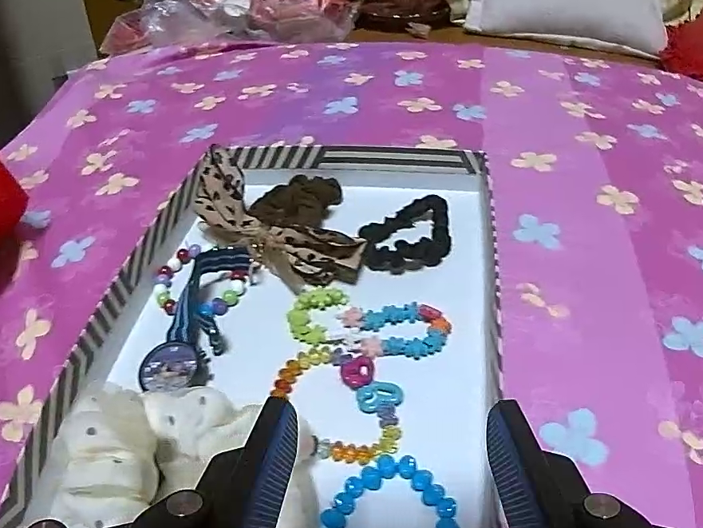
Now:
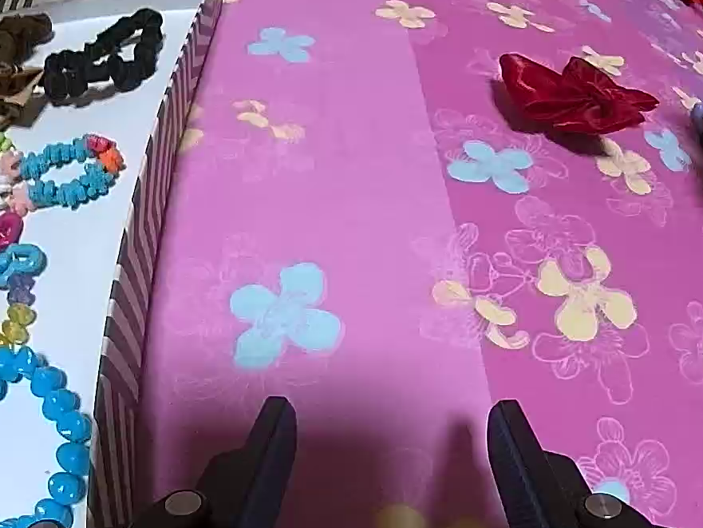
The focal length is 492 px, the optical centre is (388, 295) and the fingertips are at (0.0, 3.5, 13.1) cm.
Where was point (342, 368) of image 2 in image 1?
[607, 476]
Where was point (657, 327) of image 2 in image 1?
out of view
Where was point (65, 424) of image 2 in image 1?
[442, 508]
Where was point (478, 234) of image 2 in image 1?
[684, 388]
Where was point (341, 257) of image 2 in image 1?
[604, 404]
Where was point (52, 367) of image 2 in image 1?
[424, 469]
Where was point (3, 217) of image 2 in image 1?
[359, 359]
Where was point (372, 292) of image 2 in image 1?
[623, 428]
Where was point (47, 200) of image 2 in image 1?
[395, 350]
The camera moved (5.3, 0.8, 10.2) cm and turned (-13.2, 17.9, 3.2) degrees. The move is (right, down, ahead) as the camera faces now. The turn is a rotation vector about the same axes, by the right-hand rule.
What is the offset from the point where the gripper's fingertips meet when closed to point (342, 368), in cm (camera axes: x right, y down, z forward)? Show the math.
Match in image 1: (607, 476)
Lens distortion: too large to triangulate
Depth by eye ≈ 15.2 cm
Right of the camera = (x − centre x) × depth / focal length = (342 − 388) × 15.2 / 492 = -1.4 cm
Down from the camera = (y − centre y) × depth / focal length = (368 − 295) × 15.2 / 492 = 2.3 cm
From the fingertips = (right, down, depth) − fingertips = (-1.4, 2.3, 15.2) − (0.0, 3.5, 13.1) = (-1.4, -1.2, 2.1) cm
If I closed now, would that point be between the fingertips? no
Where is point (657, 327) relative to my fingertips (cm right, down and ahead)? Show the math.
Match in image 1: out of view, so can't triangulate
Depth by eye ≈ 18.6 cm
Right of the camera ≈ 11.4 cm
Down from the camera ≈ 1.4 cm
From the fingertips = (right, down, depth) − fingertips = (11.4, 1.4, 18.6) − (0.0, 3.5, 13.1) = (11.4, -2.1, 5.5) cm
If I closed now, would that point be between the fingertips? no
